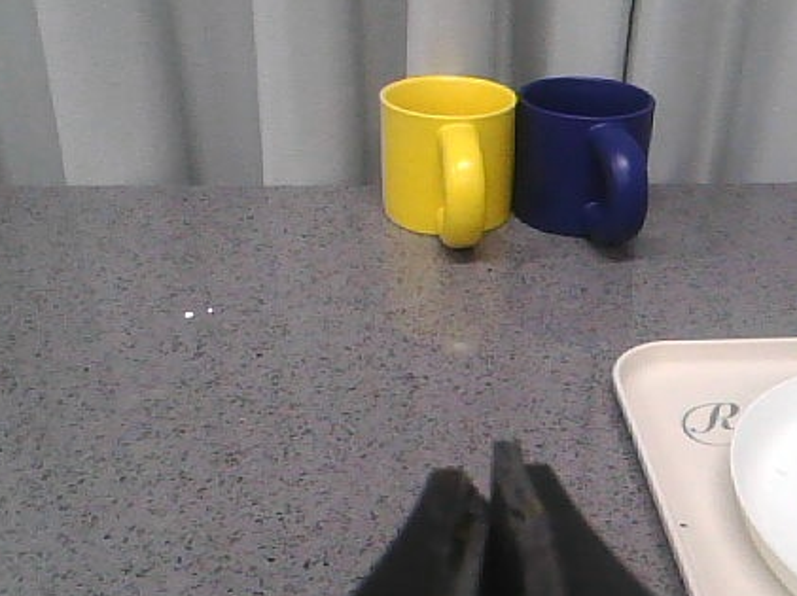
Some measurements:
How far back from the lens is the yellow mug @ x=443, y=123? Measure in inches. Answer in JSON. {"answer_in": 22.0}
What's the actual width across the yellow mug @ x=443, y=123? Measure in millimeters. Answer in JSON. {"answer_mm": 83}
